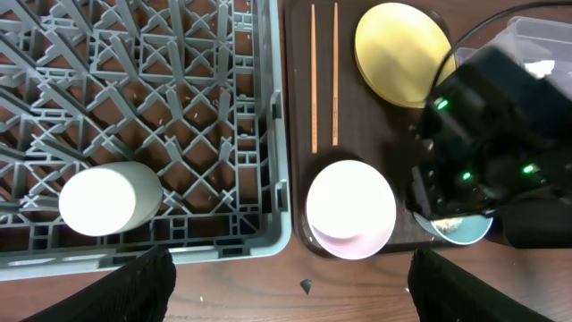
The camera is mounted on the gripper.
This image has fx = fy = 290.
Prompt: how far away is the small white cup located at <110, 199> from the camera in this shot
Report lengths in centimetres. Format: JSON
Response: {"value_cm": 23.7}

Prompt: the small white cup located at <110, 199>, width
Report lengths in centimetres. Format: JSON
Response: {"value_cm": 5.8}

